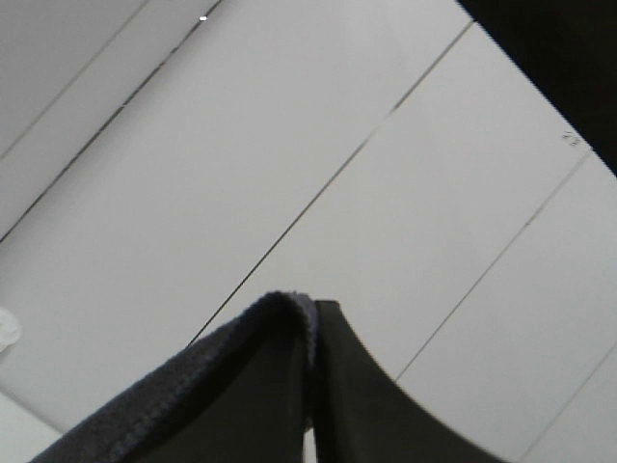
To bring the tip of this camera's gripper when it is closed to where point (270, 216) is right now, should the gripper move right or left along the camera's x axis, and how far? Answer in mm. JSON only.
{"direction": "left", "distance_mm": 74}

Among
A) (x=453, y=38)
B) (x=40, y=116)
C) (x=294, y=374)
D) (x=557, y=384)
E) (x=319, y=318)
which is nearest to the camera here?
(x=294, y=374)

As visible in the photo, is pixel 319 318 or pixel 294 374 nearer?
pixel 294 374

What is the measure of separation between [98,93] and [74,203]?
8.37 inches

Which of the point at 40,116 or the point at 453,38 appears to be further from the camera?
the point at 453,38

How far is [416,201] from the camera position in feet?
3.314

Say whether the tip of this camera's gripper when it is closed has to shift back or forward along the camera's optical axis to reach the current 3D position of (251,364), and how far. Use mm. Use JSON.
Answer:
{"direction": "back", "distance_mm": 34}

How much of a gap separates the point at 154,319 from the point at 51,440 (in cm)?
28.2

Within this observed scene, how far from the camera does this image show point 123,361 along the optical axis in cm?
95.1

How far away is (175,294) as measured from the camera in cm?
95.4

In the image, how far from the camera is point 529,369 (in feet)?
3.589

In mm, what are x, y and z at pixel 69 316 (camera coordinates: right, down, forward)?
(-458, 206, 929)

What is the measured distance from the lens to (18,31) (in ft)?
2.634

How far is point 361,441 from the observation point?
0.063 metres

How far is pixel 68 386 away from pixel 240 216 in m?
0.469

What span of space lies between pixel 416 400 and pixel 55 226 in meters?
0.831

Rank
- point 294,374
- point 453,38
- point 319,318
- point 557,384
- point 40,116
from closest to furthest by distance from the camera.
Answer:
point 294,374, point 319,318, point 40,116, point 453,38, point 557,384

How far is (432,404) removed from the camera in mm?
1060

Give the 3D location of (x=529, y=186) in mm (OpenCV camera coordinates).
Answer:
(486, -52, 1043)

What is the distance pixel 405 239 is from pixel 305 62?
421mm

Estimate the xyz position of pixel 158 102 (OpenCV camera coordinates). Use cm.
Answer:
(-28.5, -20.7, 91.9)

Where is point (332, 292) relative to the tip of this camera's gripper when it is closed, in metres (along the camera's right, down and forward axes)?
(0.054, 0.141, 0.878)

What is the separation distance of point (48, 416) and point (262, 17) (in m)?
0.885

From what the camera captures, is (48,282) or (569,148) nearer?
(48,282)

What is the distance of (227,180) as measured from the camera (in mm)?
949

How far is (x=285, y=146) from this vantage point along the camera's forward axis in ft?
3.148

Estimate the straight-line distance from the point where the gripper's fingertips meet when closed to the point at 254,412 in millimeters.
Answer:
50
